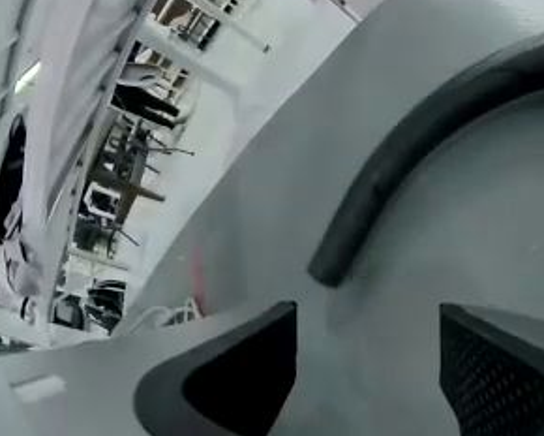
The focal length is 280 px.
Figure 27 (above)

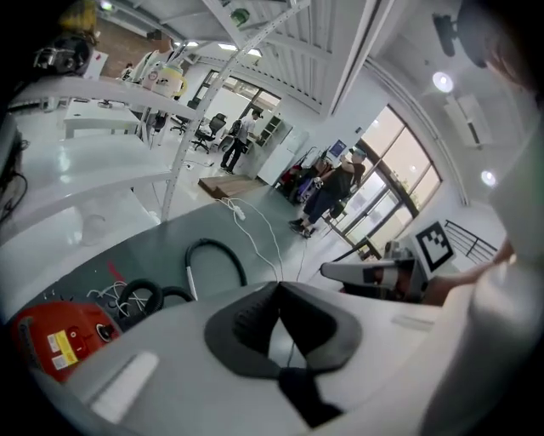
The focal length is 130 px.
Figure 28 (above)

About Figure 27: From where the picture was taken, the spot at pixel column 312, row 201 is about 31 cm away.
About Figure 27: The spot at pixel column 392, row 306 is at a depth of 20 cm.
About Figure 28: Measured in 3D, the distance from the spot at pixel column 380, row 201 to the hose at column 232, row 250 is 473 cm.
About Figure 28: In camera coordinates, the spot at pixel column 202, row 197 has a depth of 172 cm.
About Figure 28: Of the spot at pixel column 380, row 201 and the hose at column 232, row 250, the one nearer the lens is the hose at column 232, row 250.
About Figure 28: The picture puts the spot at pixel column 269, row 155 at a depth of 318 cm.
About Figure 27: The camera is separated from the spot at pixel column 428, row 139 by 17 cm.
